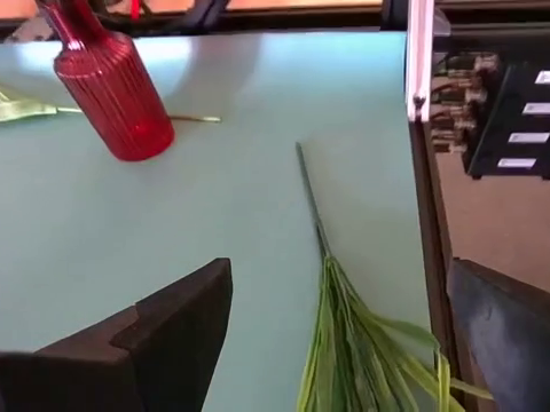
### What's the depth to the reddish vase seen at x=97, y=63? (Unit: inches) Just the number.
10.0

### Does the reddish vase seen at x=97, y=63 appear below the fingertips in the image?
no

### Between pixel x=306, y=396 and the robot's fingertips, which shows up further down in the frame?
pixel x=306, y=396

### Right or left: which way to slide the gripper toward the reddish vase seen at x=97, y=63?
left

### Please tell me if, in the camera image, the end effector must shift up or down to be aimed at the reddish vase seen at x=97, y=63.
up

